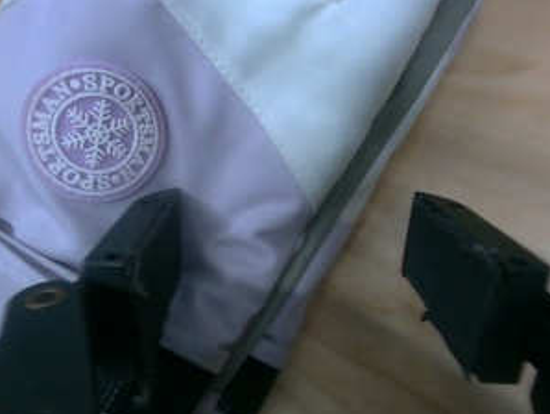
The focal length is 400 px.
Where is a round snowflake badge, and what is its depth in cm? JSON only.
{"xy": [93, 113], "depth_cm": 9.3}
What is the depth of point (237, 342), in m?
0.094
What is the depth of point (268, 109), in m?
0.096
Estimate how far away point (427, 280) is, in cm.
8.6
